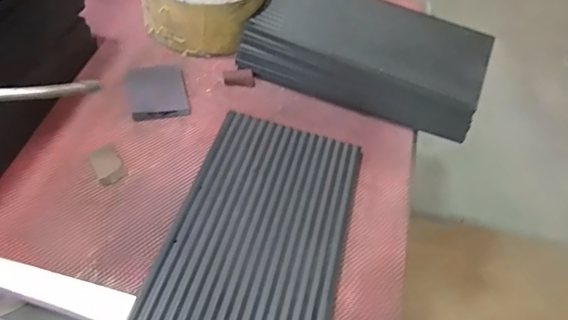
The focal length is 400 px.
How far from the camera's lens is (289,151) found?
672mm

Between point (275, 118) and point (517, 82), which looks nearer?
point (275, 118)

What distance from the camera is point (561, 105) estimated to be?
77.06 inches

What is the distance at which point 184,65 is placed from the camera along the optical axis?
0.776m

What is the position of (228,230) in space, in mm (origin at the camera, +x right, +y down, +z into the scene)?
(-79, 101, 560)

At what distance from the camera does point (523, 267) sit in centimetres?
127.5

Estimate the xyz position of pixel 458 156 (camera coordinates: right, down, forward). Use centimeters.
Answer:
(62.1, -1.1, 147.4)

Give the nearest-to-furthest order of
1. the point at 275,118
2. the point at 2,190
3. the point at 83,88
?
the point at 83,88, the point at 2,190, the point at 275,118

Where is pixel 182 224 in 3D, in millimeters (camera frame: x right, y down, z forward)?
(-144, 91, 555)

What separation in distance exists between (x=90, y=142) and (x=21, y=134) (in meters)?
0.099

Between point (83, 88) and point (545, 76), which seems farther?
point (545, 76)

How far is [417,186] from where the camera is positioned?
153.2 centimetres

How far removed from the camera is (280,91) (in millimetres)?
781

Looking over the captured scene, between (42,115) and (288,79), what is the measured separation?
0.436 meters

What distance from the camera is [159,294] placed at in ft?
1.599

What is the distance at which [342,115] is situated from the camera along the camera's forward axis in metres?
0.778

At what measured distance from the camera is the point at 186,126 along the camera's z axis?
2.267 ft

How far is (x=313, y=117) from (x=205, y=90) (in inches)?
8.21

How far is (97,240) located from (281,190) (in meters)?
0.276

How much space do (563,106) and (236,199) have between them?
1.951m

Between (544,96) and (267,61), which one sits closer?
(267,61)

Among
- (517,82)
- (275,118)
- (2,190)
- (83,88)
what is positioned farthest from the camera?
(517,82)

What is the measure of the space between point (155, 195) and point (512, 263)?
1.169m
